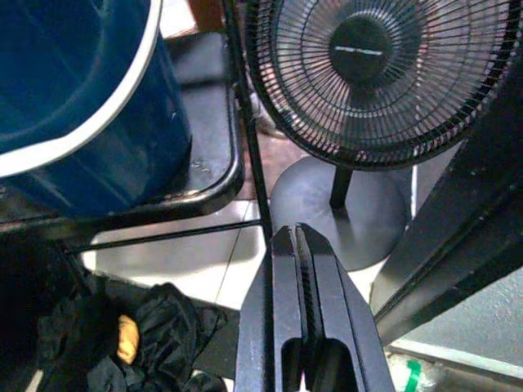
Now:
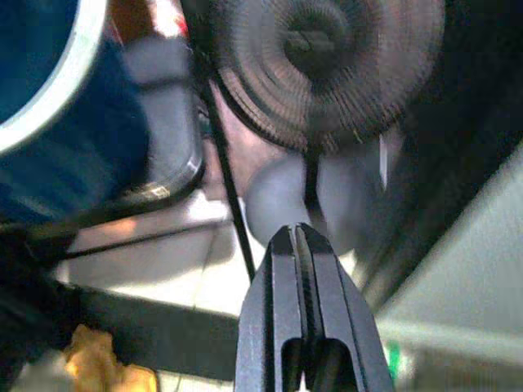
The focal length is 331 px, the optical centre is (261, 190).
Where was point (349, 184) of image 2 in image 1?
[379, 191]
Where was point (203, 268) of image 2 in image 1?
[227, 265]
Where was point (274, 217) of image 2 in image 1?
[301, 220]
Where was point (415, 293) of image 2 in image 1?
[450, 317]
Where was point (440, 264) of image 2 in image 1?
[484, 293]
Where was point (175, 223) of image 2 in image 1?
[202, 221]
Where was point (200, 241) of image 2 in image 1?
[226, 239]
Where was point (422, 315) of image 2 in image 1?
[453, 337]
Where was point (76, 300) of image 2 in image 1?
[102, 288]
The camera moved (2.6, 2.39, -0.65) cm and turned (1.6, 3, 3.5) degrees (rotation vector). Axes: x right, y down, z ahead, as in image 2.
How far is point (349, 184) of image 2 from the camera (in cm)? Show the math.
Same point in image 1: (379, 191)
Lens distortion: small
With the camera's turn undone = (379, 191) rotated by (-1.6, -3, -3.5) degrees = (360, 194)
Shift in x = 360 − 349 = 11 px
Pixels from centre = 360 − 261 = 99 px
Depth = (focal length × move right − pixels from centre × move ahead) / shift = (331 × 2.6 − 99 × (-0.65)) / 11 = (860.6 − (-64.35)) / 11 = 924.95 / 11 = 84.1 cm
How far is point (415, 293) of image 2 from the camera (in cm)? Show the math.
Same point in image 1: (450, 317)
Lens distortion: small
With the camera's turn undone = (450, 317) rotated by (-1.6, -3, -3.5) degrees = (437, 313)
Shift in x = 437 − 415 = 22 px
Pixels from centre = 437 − 261 = 176 px
Depth = (focal length × move right − pixels from centre × move ahead) / shift = (331 × 2.6 − 176 × (-0.65)) / 22 = (860.6 − (-114.4)) / 22 = 975 / 22 = 44.3 cm
